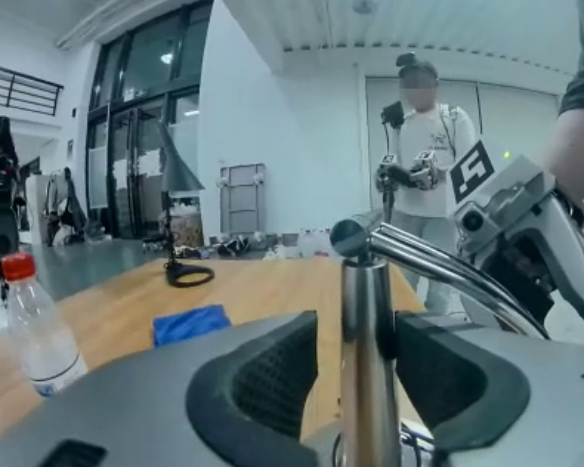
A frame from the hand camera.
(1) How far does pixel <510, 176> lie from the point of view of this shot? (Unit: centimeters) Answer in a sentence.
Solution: Pixel <510, 176> is at a depth of 12 cm.
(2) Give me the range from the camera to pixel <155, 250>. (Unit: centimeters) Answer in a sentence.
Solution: Pixel <155, 250> lies at roughly 303 cm from the camera.
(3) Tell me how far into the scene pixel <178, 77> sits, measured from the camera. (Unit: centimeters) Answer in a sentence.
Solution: The distance between the lens and pixel <178, 77> is 324 cm.
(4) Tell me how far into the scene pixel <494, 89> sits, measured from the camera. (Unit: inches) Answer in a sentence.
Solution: Pixel <494, 89> has a depth from the camera of 76 in.
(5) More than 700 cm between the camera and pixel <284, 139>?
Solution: no
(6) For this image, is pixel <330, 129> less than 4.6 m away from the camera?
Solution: yes
